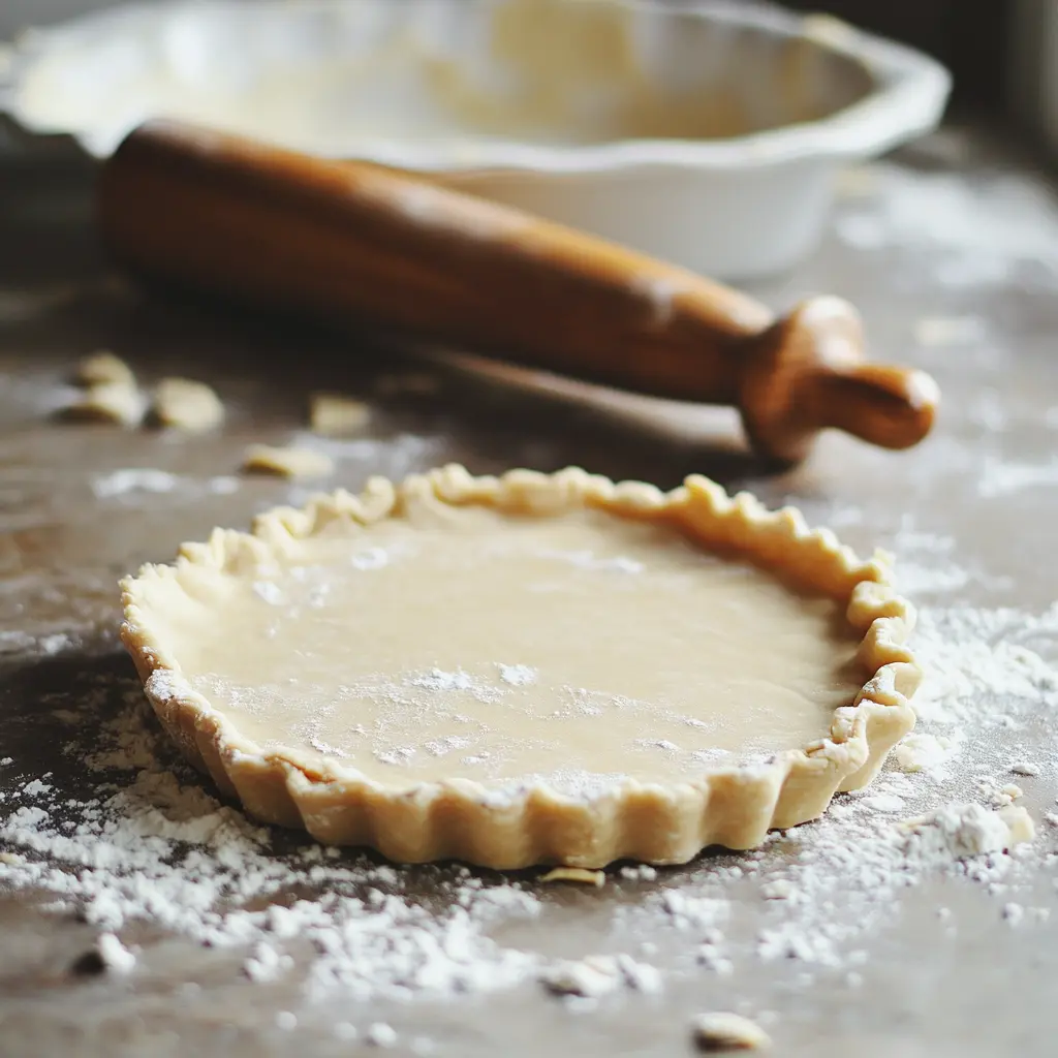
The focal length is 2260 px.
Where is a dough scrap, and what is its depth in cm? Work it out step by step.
Location: (287, 461)
Edge pixels: (244, 457), (334, 466)
Apparent size = sqrt((334 - 244)^2 + (466 - 457)^2) = 90 px
True size: about 2.8 cm
Distance = focal length * true size / apparent size = 2260 * 2.8 / 90 = 70.3 cm
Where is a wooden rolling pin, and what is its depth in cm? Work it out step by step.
Location: (492, 287)
Edge pixels: (104, 179), (930, 407)
Apparent size = sqrt((930 - 104)^2 + (407 - 179)^2) = 857 px
True size: about 27.6 cm
Distance = focal length * true size / apparent size = 2260 * 27.6 / 857 = 72.8 cm
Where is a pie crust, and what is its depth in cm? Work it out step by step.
Location: (540, 802)
Edge pixels: (141, 675), (915, 681)
Apparent size = sqrt((915 - 141)^2 + (681 - 675)^2) = 774 px
True size: about 18.0 cm
Distance = focal length * true size / apparent size = 2260 * 18.0 / 774 = 52.6 cm
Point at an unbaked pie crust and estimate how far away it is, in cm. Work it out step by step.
Location: (528, 670)
Edge pixels: (134, 657), (915, 676)
Apparent size = sqrt((915 - 134)^2 + (676 - 657)^2) = 781 px
True size: about 19.4 cm
Distance = focal length * true size / apparent size = 2260 * 19.4 / 781 = 56.1 cm
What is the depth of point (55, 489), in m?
0.686
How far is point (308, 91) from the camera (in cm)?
93.7
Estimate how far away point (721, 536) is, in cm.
61.6
